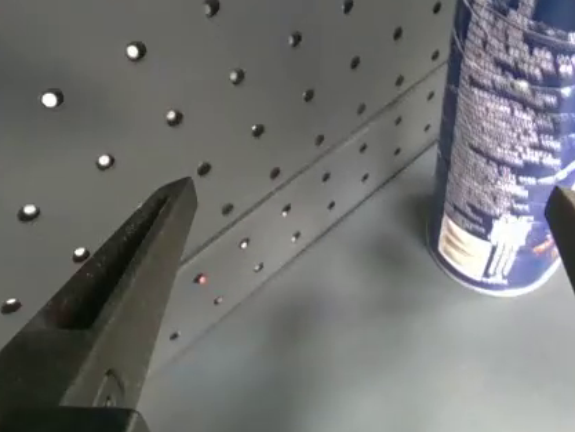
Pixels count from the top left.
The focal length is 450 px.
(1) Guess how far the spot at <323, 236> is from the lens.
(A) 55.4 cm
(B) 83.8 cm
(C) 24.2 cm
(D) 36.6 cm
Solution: C
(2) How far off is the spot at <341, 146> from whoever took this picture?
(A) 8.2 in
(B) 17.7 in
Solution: A
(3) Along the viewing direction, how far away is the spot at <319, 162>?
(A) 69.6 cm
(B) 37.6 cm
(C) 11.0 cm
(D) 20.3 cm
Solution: D
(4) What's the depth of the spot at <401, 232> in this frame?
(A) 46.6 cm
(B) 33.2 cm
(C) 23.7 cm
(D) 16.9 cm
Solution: C
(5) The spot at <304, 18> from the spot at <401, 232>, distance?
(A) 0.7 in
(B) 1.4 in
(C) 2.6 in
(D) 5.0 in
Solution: D
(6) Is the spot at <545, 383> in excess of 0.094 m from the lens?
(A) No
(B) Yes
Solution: B
